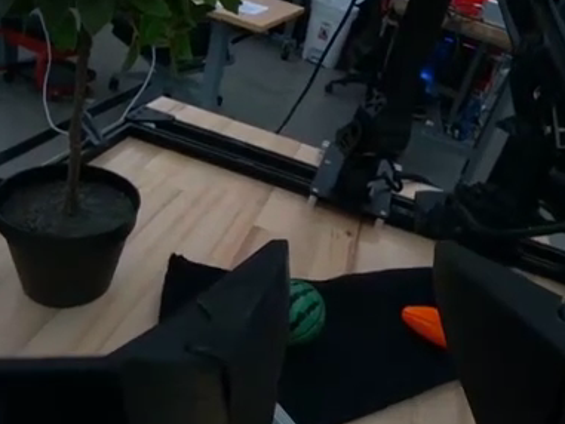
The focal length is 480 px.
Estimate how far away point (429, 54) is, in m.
0.62
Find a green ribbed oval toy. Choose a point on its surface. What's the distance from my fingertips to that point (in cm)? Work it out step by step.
Where the fingertips would meet: at (363, 268), depth ~ 11.0 cm
Green ribbed oval toy: at (307, 306), depth ~ 45.7 cm
Forward = object depth - fingertip depth = 45.7 - 11.0 = 34.7 cm
Right of the fingertips ~ -2.1 cm
Down from the fingertips ~ 9.7 cm
Total distance = sqrt(forward**2 + right**2 + down**2) = sqrt(34.7**2 + (-2.1)**2 + 9.7**2) = 36.1 cm
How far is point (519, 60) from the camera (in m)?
0.45
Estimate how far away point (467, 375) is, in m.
0.09
